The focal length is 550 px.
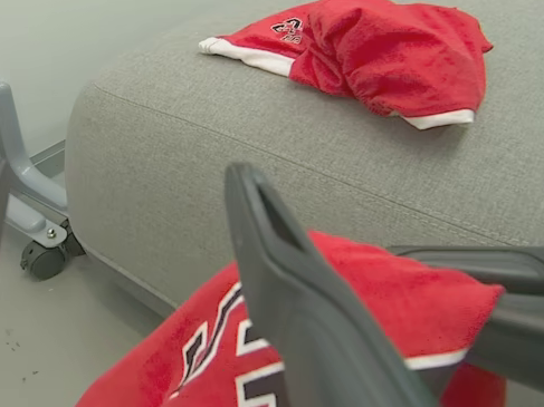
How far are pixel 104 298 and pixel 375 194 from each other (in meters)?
0.443

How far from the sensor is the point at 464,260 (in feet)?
0.577

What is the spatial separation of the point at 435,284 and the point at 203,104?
15.86 inches

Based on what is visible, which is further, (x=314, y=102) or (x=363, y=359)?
(x=314, y=102)

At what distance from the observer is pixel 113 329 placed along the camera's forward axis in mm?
709

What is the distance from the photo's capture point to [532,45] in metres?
0.626

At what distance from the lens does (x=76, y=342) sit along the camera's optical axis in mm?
682

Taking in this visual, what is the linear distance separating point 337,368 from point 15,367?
0.674 m

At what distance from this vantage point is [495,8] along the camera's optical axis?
714 millimetres

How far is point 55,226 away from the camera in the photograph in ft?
2.496

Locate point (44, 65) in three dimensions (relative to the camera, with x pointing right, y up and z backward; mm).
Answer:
(-361, 226, -833)

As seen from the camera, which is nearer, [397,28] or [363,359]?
[363,359]

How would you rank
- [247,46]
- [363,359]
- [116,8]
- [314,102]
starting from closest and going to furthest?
1. [363,359]
2. [314,102]
3. [247,46]
4. [116,8]

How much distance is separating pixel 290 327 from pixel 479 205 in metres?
0.383

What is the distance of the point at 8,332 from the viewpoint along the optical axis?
26.64 inches

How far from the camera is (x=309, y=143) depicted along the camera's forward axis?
48.6cm

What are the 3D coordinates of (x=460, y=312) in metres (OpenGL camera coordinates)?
(0.043, -0.026, -0.154)

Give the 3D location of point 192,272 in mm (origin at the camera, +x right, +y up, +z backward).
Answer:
(-77, -70, -559)

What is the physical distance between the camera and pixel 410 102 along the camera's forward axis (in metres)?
0.448

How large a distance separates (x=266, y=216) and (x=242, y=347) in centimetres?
6.3

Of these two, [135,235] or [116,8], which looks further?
[116,8]

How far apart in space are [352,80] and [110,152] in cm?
24.9

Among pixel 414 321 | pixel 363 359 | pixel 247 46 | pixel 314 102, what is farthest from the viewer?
pixel 247 46
